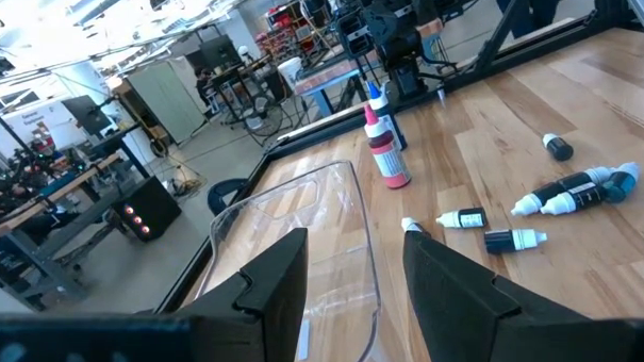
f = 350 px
closer to viewer the surface at column 354, row 257 vs the surface at column 413, row 358: The surface at column 413, row 358
the surface at column 79, row 276 distance to camera: 368 cm
distance from the surface at column 111, row 72 to the surface at column 79, row 276: 276 cm
